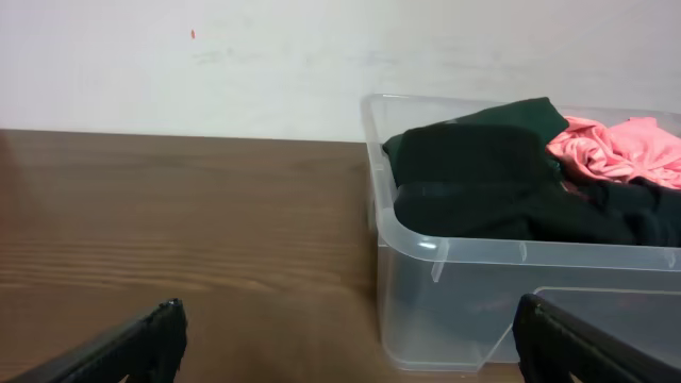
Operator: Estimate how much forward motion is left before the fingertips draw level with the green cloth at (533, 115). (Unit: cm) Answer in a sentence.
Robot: For the fingertips to be even with the green cloth at (533, 115), the arm must advance 25.0 cm.
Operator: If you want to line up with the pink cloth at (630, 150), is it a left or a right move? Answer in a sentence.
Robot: To center on the pink cloth at (630, 150), the arm must translate right.
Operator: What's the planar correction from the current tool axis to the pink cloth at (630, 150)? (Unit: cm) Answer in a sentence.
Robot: Aligning the claw with the pink cloth at (630, 150) in the gripper's own frame takes 28.4 cm right and 3.9 cm down.
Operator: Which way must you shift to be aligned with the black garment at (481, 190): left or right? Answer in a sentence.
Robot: With the gripper as reference, the black garment at (481, 190) sits to the right.
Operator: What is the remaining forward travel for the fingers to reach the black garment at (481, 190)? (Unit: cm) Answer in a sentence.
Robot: For the fingertips to be even with the black garment at (481, 190), the arm must advance 15.5 cm.
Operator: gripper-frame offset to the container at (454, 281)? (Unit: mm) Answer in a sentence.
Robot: Measured from the fingertips in the end effector's frame, the container at (454, 281) lies 64 mm right, 58 mm down and 82 mm forward.
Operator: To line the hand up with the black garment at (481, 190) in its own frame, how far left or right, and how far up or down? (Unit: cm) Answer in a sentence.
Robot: The sideways and vertical offset from the gripper's axis to the black garment at (481, 190) is 10.1 cm right and 3.7 cm down.
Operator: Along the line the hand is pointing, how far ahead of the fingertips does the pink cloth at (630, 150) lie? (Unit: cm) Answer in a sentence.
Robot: The approach-axis offset between the TCP and the pink cloth at (630, 150) is 25.1 cm.
